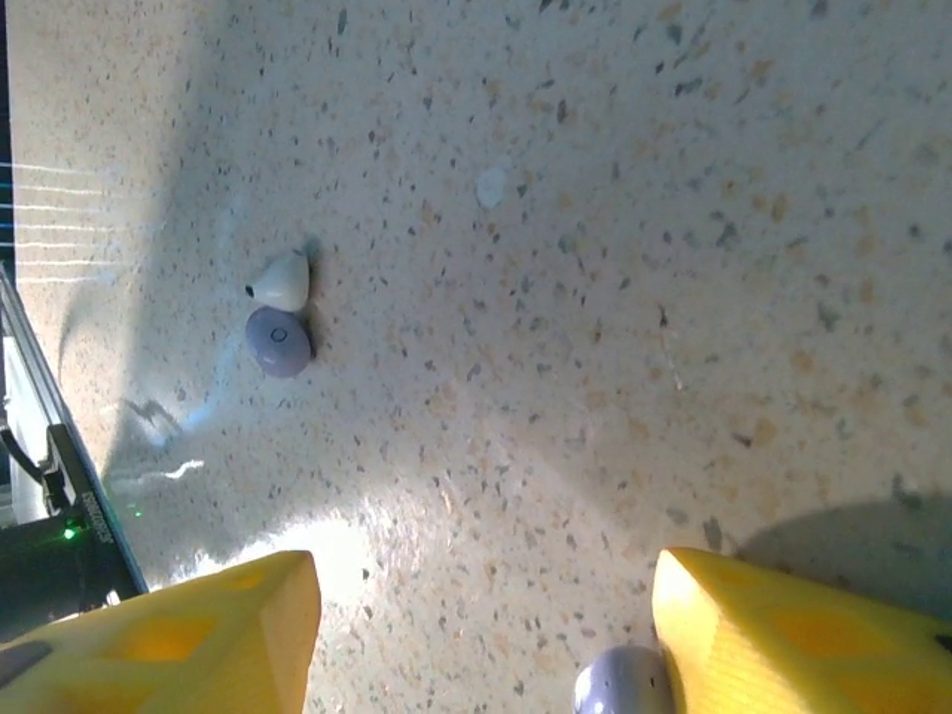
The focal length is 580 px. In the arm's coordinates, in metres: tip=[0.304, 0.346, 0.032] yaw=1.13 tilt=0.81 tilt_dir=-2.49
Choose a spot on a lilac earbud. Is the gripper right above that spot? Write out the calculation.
Lilac earbud: at (622, 689)
Spot straight below the gripper: (566, 536)
Error right in the picture: about 0.019 m
Error up in the picture: about -0.015 m
Picture right, in the arm's axes = (cos(yaw), sin(yaw)) = (cos(1.13), sin(1.13)) = (0.427, 0.904)
Picture up, in the arm's axes = (-sin(yaw), cos(yaw)) = (-0.904, 0.427)
Move = error right * picture right + error up * picture up = 0.019 * (0.427, 0.904) + (-0.015) * (-0.904, 0.427) = (0.022, 0.011) m
New position = tip + move = (0.304, 0.346) + (0.022, 0.011) = (0.326, 0.357) m
Length of the move = sqrt(0.022^2 + 0.011^2) = 0.025 m
Lined up (within 0.02 m)? 0.025 >= 0.02, so no
